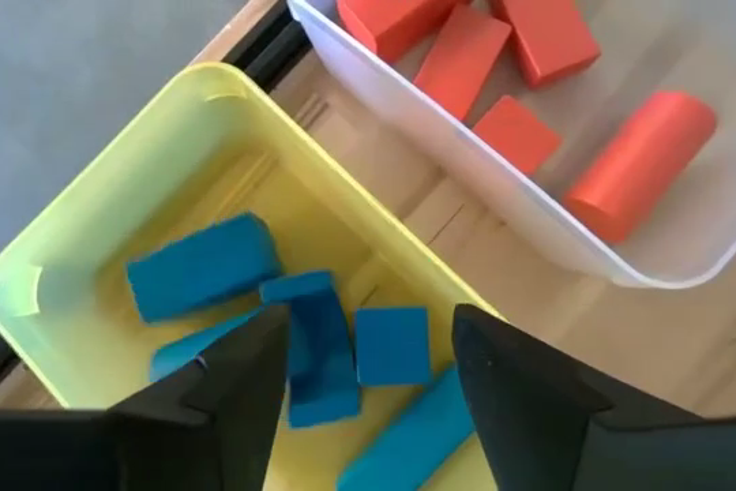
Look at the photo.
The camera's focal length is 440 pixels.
Query: 9 cm forward along the gripper axis — would that still leave it short of the blue cube near <391, 328>?
Result: no
Query: Say whether the arm needs to shift left or right to align with the blue cube near <391, 328>.
Result: right
Query: does the red-orange bar block near <518, 135> fall within 5 cm of gripper tips
Result: no
